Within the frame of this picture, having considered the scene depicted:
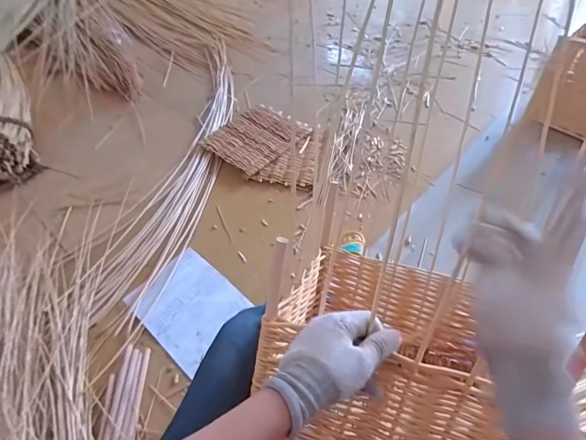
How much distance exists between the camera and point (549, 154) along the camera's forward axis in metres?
1.198

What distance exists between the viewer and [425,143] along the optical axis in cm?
129.9

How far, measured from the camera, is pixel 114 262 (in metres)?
1.074

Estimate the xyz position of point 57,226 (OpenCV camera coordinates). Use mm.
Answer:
(-688, 18, 1157)

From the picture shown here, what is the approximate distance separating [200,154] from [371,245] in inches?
25.09

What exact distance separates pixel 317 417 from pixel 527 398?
0.277 metres

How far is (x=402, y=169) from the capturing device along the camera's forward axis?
4.133ft

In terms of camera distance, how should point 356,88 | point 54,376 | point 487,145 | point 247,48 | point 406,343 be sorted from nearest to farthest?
1. point 406,343
2. point 54,376
3. point 487,145
4. point 356,88
5. point 247,48

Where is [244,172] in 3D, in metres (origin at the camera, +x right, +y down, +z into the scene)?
(-0.153, -0.150, 1.244)

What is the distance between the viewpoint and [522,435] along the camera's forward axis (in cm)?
27.4

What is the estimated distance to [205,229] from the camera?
44.76 inches

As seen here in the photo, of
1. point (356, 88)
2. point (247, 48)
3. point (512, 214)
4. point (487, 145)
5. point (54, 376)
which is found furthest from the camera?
point (247, 48)

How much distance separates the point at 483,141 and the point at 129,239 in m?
1.163

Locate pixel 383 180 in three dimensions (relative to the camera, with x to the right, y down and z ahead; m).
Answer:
(0.283, -0.124, 1.236)

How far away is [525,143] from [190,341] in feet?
3.484

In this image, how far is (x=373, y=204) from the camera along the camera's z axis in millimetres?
1184

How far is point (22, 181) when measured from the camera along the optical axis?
1.261 m

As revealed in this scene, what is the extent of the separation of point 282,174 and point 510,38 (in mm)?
1183

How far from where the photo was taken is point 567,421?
0.262 m

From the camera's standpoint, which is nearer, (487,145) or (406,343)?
(406,343)

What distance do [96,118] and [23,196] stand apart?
1.368 ft

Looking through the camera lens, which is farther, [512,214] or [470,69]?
[470,69]

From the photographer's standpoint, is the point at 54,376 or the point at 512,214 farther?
the point at 512,214
